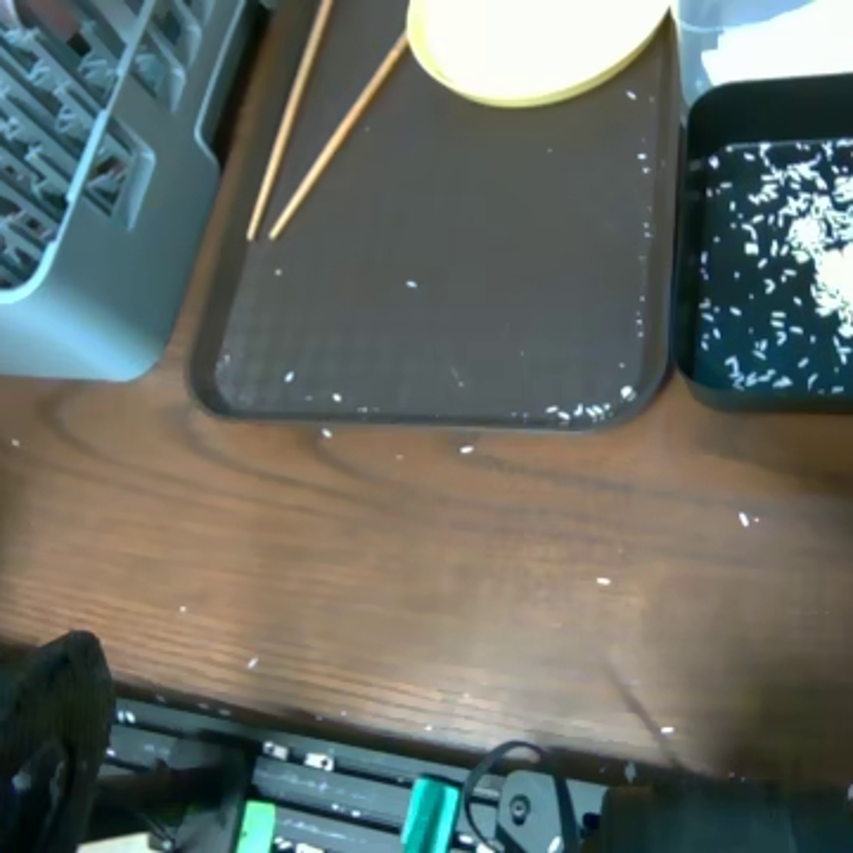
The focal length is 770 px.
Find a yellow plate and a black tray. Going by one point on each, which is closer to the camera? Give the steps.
Yellow plate: at (515, 50), depth ~ 51.5 cm
Black tray: at (761, 129), depth ~ 43.4 cm
Depths: 43.4 < 51.5
Answer: black tray
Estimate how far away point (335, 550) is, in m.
0.426
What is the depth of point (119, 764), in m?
0.414
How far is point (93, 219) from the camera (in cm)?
45.9
